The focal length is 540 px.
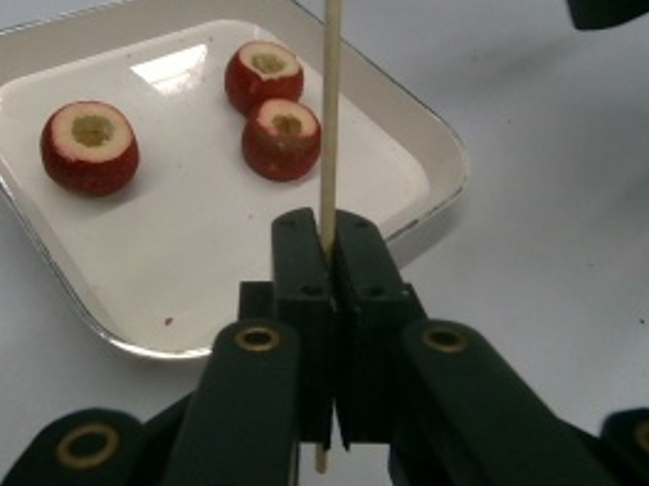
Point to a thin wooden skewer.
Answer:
[331,77]

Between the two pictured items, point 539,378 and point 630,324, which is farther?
point 630,324

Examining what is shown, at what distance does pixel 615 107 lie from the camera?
0.939 feet

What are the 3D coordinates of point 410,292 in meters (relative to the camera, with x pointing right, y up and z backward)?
(0.012, -0.007, -0.081)

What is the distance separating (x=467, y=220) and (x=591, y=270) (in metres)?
0.048

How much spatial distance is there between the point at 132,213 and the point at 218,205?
29 mm

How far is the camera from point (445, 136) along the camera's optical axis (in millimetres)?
212

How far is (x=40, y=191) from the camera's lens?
0.168 meters

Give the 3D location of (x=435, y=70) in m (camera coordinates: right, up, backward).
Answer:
(0.054, 0.085, -0.269)

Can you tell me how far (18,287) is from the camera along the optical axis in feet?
0.492

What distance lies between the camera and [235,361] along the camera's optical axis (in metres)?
0.065

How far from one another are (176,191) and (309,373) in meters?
0.120

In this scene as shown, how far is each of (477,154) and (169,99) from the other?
132 millimetres

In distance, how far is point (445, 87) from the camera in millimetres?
262

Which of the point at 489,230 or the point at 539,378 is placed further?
the point at 489,230

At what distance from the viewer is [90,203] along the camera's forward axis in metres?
0.170

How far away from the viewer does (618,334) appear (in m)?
0.197

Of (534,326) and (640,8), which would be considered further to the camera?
(534,326)
